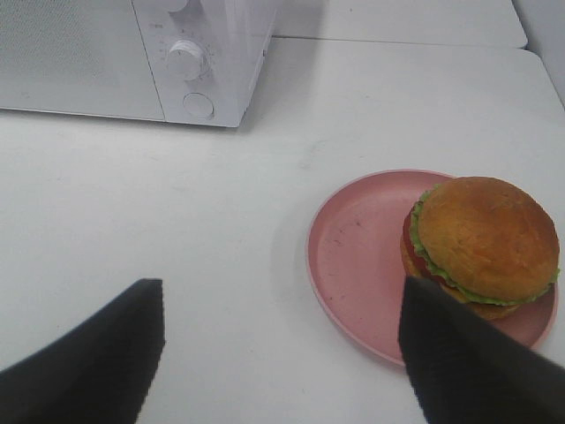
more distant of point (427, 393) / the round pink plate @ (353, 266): the round pink plate @ (353, 266)
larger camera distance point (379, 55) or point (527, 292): point (379, 55)
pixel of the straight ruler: straight ruler not visible
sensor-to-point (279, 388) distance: 13.4 in
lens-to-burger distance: 12.5 in
